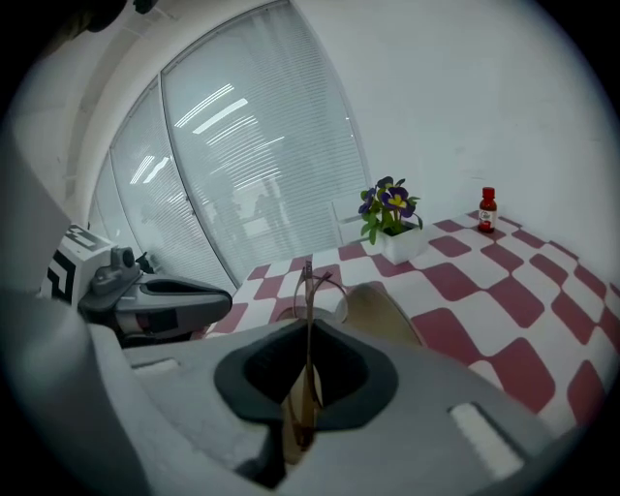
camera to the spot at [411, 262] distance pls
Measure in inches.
About 9.8 in from the camera.

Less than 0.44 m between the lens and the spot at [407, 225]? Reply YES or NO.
YES.

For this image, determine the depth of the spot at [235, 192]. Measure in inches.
About 30.7 in.

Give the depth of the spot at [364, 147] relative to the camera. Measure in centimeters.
It's 61.1 cm away.

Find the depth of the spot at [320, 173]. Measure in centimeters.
Close to 70.6 cm.

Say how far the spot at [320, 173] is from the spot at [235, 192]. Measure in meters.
Roughly 0.499 m.

